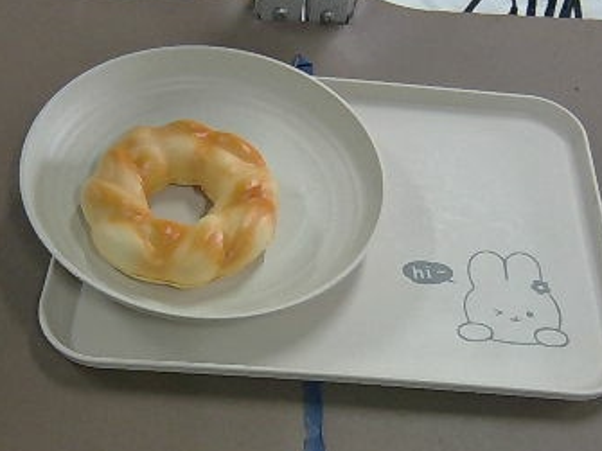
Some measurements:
Query: Who's farther from the camera here, the surface at (407, 225) or the surface at (209, 419)?
Result: surface at (407, 225)
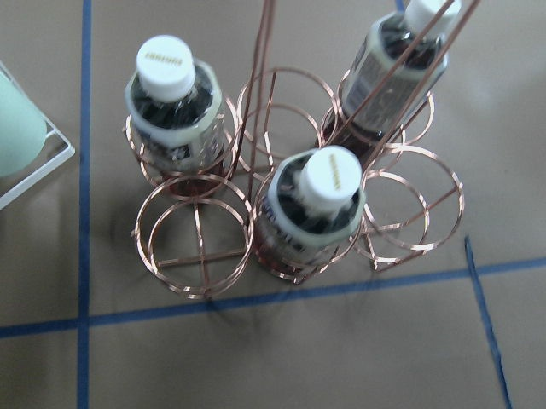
Query: Who's farther from the camera here, the surface at (188, 124) or the surface at (165, 301)?
Result: surface at (165, 301)
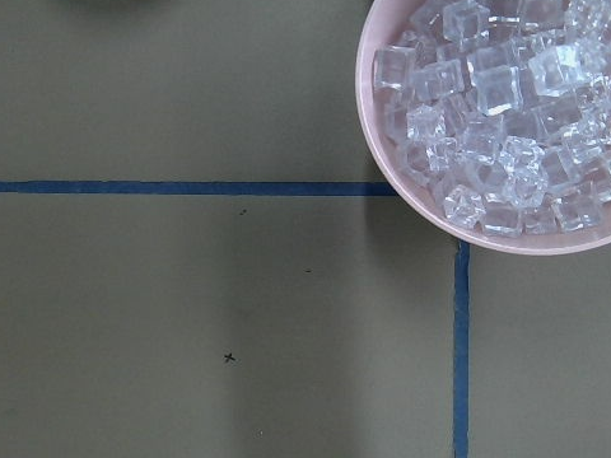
Query: Who's farther from the camera here, the surface at (18, 93) or the surface at (540, 332)?
Result: surface at (18, 93)
